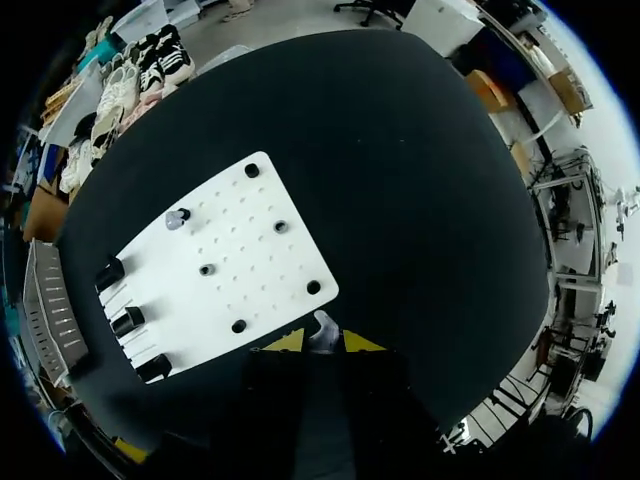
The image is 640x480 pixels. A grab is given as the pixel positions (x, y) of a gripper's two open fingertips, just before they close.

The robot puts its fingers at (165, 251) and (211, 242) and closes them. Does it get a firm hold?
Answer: No

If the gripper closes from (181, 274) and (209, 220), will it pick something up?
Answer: No

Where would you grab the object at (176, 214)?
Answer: [[170, 247], [201, 194]]

